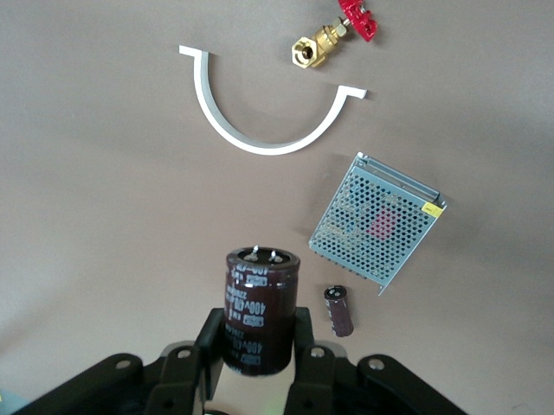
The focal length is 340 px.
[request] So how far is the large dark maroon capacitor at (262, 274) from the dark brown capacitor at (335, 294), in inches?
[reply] 12.8 inches.
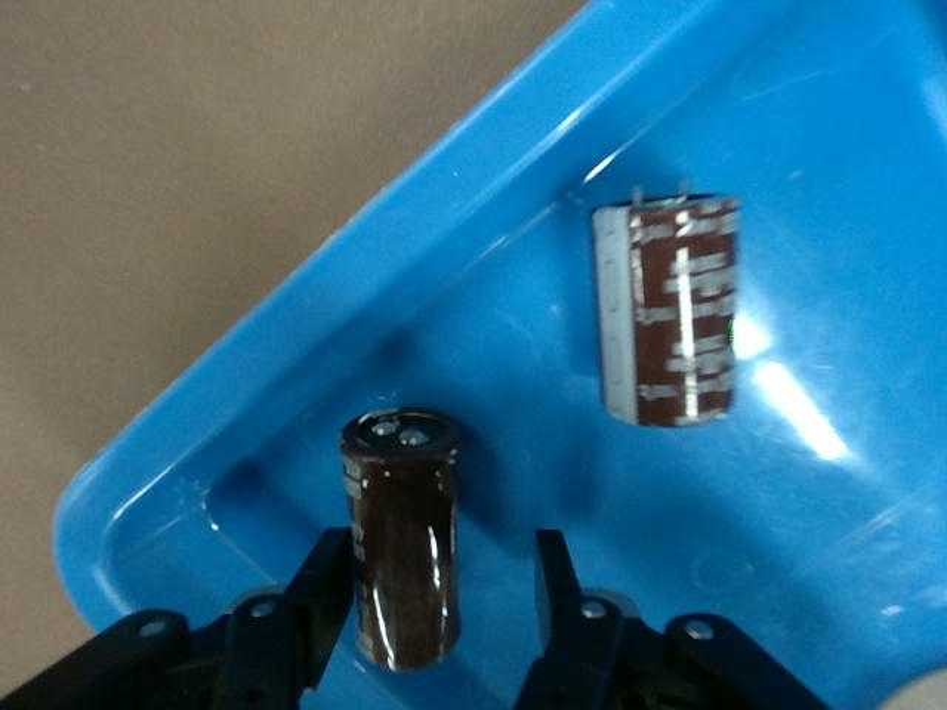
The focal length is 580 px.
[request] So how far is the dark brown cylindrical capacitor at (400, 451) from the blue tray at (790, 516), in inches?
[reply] 4.4 inches.
